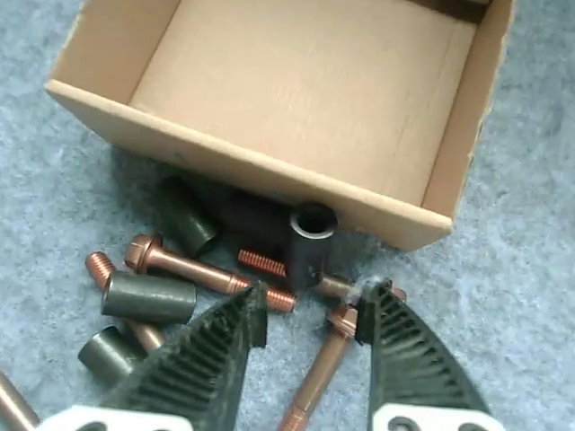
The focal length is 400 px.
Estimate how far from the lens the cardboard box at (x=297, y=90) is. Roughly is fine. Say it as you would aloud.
one hundred ninety-nine millimetres

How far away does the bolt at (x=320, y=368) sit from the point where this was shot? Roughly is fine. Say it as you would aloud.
one hundred sixty-four millimetres

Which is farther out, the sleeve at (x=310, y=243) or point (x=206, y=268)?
point (x=206, y=268)

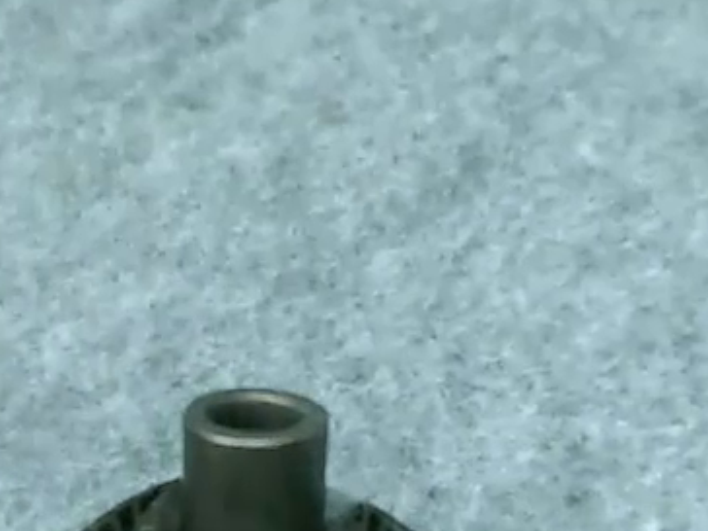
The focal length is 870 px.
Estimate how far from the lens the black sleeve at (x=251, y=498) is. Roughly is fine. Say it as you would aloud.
one hundred two millimetres

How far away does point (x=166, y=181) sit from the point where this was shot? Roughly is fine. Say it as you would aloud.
one hundred forty-five millimetres

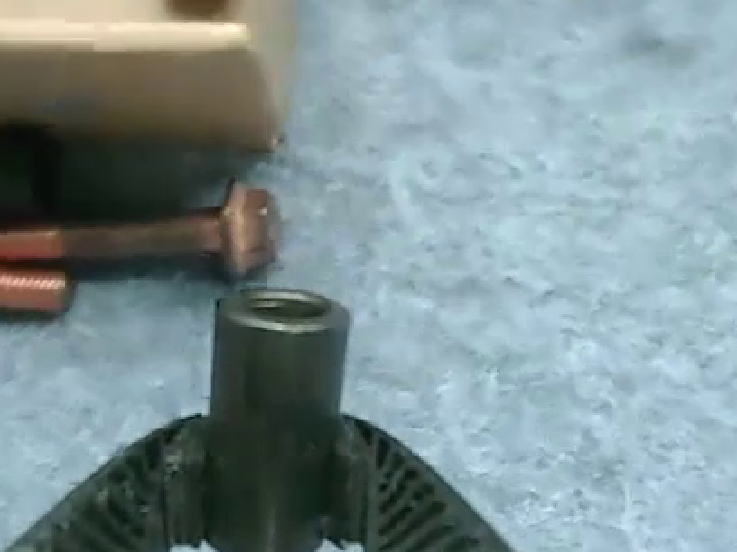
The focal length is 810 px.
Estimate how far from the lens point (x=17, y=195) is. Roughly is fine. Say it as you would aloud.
one hundred sixty-seven millimetres

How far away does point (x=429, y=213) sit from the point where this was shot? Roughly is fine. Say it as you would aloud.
one hundred eighty millimetres

